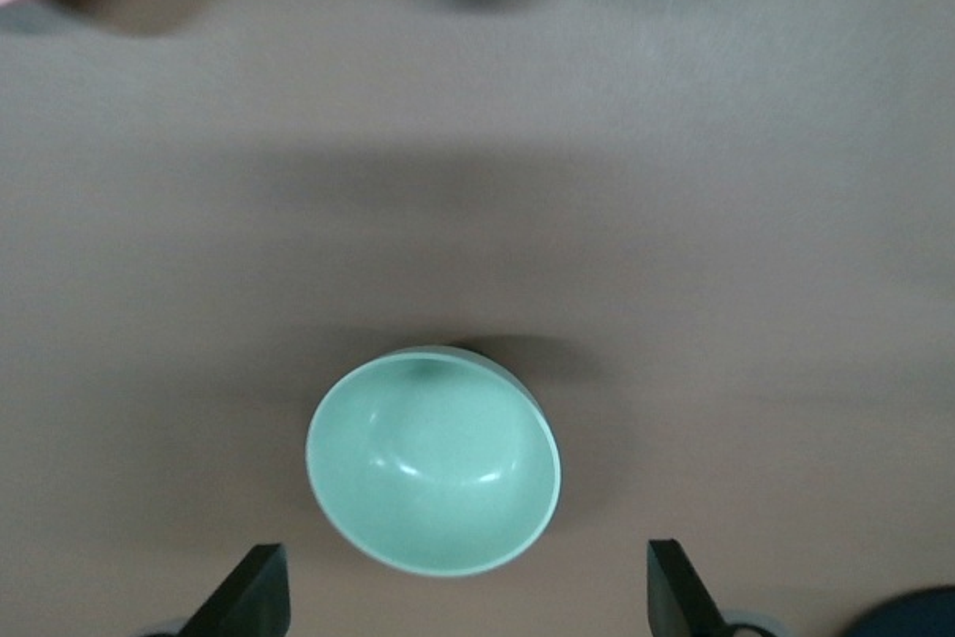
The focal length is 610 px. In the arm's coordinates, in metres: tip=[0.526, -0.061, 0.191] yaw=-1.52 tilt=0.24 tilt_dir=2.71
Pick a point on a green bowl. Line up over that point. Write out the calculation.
Green bowl: at (434, 454)
Going straight down, the gripper lands at: (525, 322)
Error right in the picture ≈ -0.055 m
Error up in the picture ≈ -0.083 m
Picture right, in the arm's axes = (cos(yaw), sin(yaw)) = (cos(-1.52), sin(-1.52)) = (0.051, -0.999)
Picture up, in the arm's axes = (-sin(yaw), cos(yaw)) = (0.999, 0.051)
Move = error right * picture right + error up * picture up = -0.055 * (0.051, -0.999) + (-0.083) * (0.999, 0.051) = (-0.086, 0.051) m
New position = tip + move = (0.526, -0.061) + (-0.086, 0.051) = (0.440, -0.010) m
Length of the move = sqrt((-0.086)^2 + 0.051^2) = 0.100 m
Lined up to begin with (within 0.02 m)? 0.100 >= 0.02, so no
